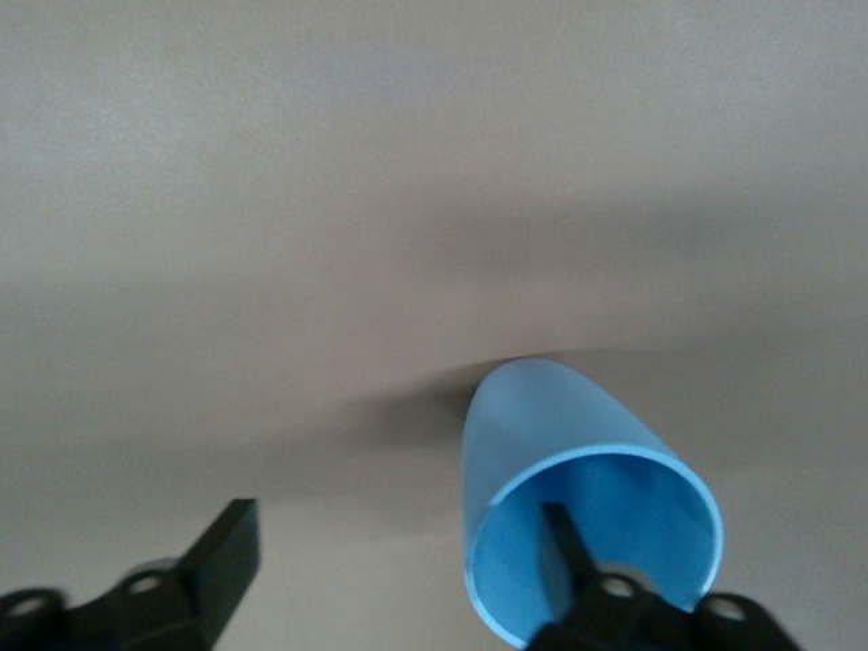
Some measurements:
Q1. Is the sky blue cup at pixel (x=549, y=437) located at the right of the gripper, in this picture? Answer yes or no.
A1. Yes

